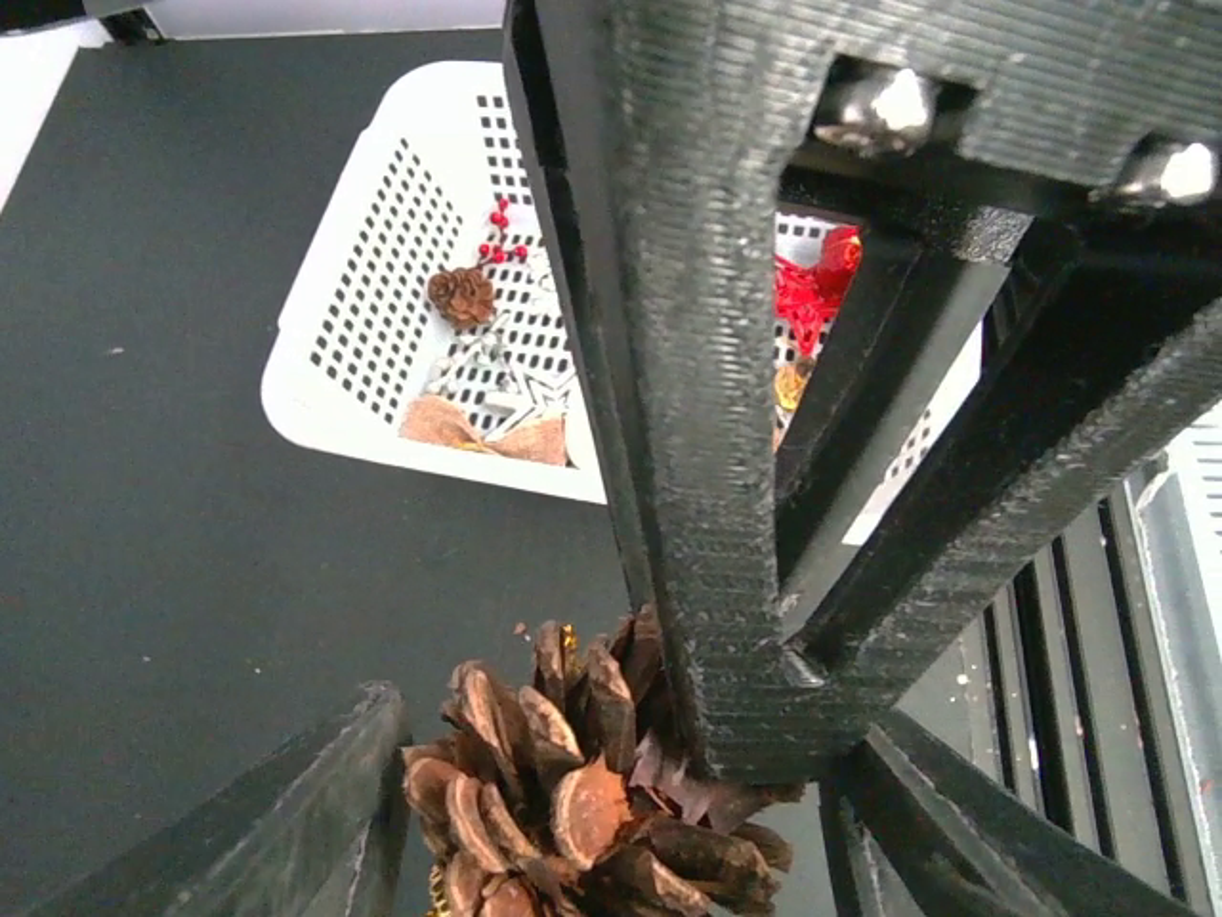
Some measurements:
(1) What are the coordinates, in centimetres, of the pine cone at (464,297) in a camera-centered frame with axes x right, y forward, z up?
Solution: (-9.4, 47.1, 10.5)
